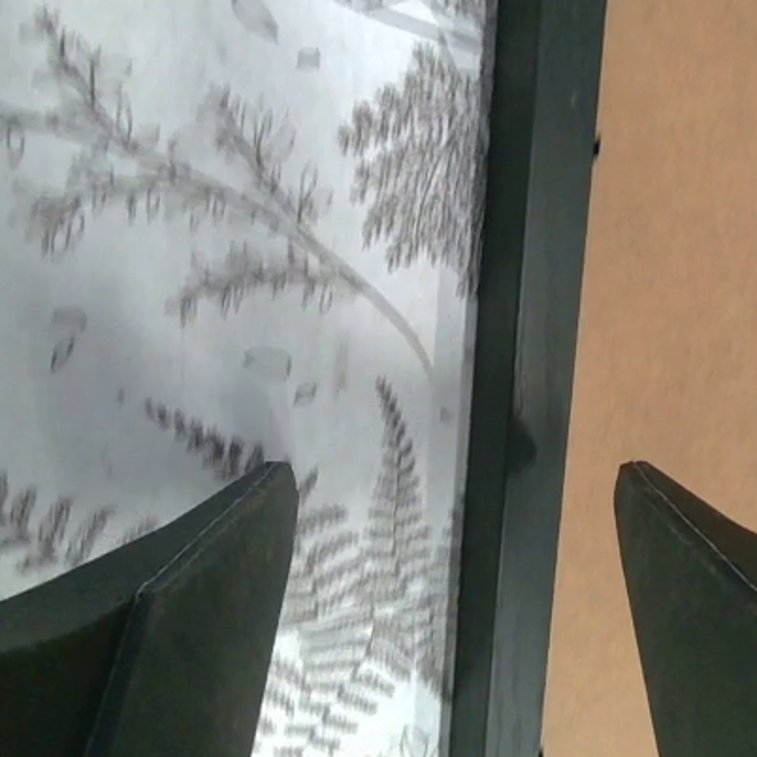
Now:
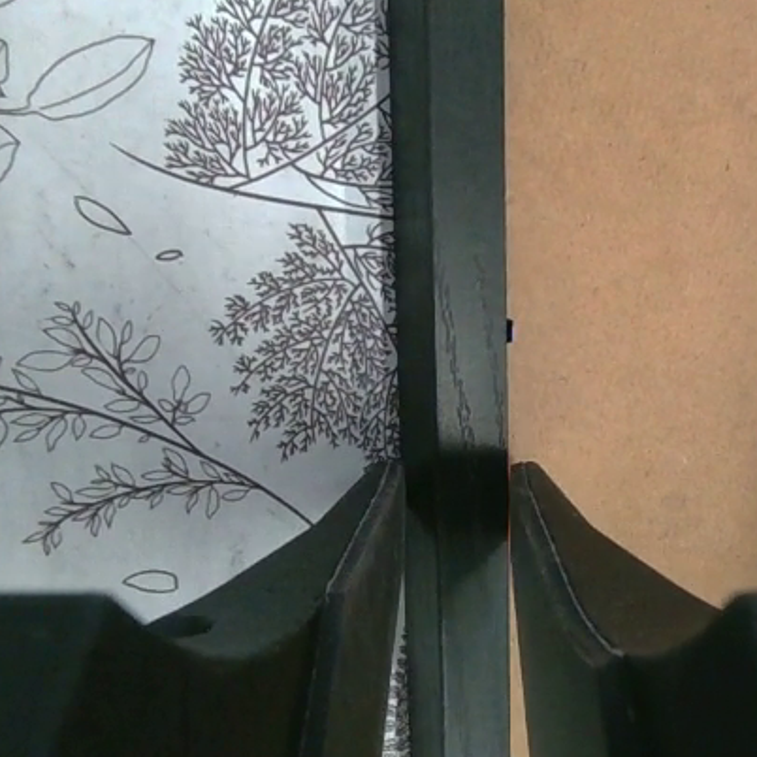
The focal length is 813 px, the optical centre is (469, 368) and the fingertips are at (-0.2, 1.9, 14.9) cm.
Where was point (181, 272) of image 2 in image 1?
[318, 76]
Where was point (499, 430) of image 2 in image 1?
[578, 246]
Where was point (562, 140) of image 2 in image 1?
out of view
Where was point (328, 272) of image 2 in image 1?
[441, 98]
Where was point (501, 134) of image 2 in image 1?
out of view
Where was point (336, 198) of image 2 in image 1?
[455, 26]
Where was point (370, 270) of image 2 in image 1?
[476, 98]
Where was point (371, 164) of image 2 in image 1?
out of view
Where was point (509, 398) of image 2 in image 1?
[589, 216]
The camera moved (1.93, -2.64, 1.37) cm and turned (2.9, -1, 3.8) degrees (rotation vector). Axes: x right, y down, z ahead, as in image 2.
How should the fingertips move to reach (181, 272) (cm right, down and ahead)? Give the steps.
In image 1: (318, 76)
Lens distortion: small
With the camera's turn undone = (318, 76) rotated by (-2.9, 1, -3.8) degrees = (318, 132)
Parallax in y = 132 - 272 = -140 px
Pixels from centre = 132 - 368 = -236 px
Depth = (focal length · move down - pixels from centre · move ahead) / parallax = (813 · (-2.64) - (-236) · 1.37) / (-140) = (-2146.32 - (-323.32)) / (-140) = -1823 / (-140) = 13.0 cm
Right of the camera = (x - centre x) · depth / focal length = (181 - 469) · 13.0 / 813 = -4.6 cm
Down from the camera = (y - centre y) · depth / focal length = (272 - 368) · 13.0 / 813 = -1.5 cm
From the fingertips = (right, down, depth) - fingertips = (-4.6, -1.5, 13.0) - (-0.2, 1.9, 14.9) = (-4.4, -3.4, -1.9) cm
Between the fingers? no
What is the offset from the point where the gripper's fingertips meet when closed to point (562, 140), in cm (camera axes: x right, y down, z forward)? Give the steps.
In image 1: out of view, so can't triangulate
Depth ≈ 15.8 cm
Right of the camera = (x - centre x) · depth / focal length = (562 - 469) · 15.8 / 813 = 1.8 cm
Down from the camera = (y - centre y) · depth / focal length = (140 - 368) · 15.8 / 813 = -4.4 cm
From the fingertips = (right, down, depth) - fingertips = (1.8, -4.4, 15.8) - (-0.2, 1.9, 14.9) = (2.0, -6.3, 0.9) cm
Between the fingers? no
